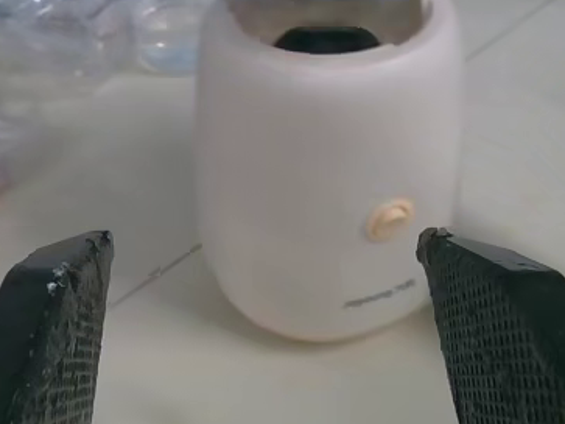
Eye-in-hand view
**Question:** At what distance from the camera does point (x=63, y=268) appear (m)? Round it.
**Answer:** 0.07

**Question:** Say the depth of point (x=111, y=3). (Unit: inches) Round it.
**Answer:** 20

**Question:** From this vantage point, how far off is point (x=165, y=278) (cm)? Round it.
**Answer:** 35

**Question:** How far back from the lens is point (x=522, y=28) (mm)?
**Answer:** 544

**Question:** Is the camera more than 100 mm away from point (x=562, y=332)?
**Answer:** no

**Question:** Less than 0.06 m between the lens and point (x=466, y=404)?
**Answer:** no

